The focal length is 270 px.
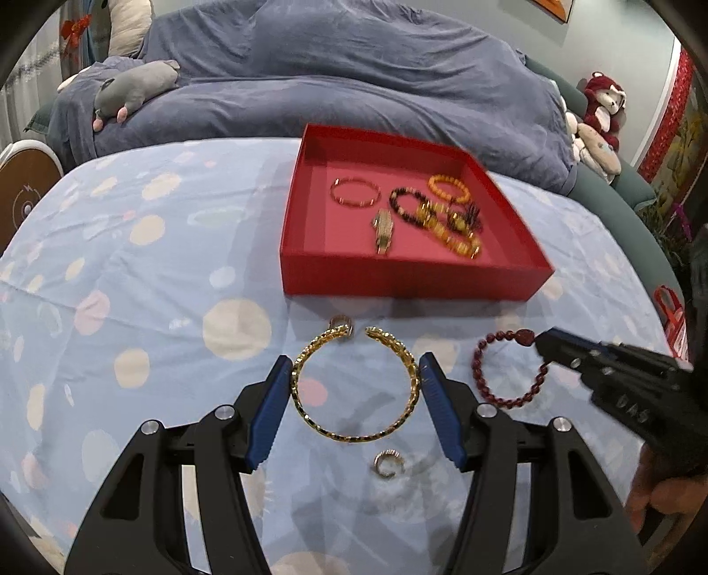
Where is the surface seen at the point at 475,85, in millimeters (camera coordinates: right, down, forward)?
(559, -926, 896)

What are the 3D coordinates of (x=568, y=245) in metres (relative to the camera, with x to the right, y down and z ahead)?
(0.352, -0.070, 0.340)

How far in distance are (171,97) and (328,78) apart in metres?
0.622

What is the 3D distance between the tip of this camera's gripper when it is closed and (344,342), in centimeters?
6.0

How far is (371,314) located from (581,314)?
0.888ft

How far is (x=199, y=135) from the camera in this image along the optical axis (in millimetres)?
645

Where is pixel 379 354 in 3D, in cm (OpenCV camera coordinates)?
(1.8, 4.7, 18.8)

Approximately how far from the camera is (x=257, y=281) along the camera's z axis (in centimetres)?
20.9

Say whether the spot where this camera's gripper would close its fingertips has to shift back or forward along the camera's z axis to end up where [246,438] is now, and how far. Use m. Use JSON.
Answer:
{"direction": "back", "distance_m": 0.069}

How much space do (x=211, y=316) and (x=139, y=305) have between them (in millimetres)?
72

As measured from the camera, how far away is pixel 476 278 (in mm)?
203

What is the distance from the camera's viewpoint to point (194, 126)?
24.71 inches

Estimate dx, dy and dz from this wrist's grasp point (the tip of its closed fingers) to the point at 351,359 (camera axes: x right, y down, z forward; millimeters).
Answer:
(-1, 14, 52)

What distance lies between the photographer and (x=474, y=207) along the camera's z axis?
1.017 feet

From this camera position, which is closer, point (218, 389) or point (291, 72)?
point (218, 389)

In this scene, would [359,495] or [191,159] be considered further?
[191,159]

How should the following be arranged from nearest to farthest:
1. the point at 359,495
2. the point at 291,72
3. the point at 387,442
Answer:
the point at 359,495, the point at 387,442, the point at 291,72

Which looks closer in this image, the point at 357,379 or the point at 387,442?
the point at 387,442

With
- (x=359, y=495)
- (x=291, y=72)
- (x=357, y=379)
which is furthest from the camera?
(x=291, y=72)

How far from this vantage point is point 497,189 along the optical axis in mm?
291

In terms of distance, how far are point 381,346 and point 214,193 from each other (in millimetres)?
248

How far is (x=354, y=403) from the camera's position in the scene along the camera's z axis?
16.4cm

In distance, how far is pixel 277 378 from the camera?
93mm

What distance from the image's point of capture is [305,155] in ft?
1.091

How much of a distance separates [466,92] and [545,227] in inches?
38.29

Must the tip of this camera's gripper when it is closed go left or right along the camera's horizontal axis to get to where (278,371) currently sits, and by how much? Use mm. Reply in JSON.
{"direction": "left", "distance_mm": 28}

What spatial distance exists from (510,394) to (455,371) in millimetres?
55
